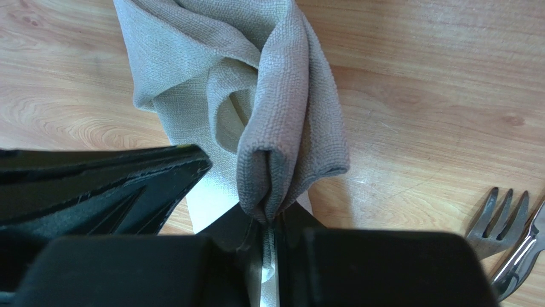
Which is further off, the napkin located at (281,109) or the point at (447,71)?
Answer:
The point at (447,71), it's more distant.
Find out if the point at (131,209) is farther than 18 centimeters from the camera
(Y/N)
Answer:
N
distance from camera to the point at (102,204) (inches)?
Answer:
Approximately 4.5 inches.
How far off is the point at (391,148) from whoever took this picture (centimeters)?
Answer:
Looks like 15.4 centimeters.
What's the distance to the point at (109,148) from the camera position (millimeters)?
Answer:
Somewhere near 246 millimeters.
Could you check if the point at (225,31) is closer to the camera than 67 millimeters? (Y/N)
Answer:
N
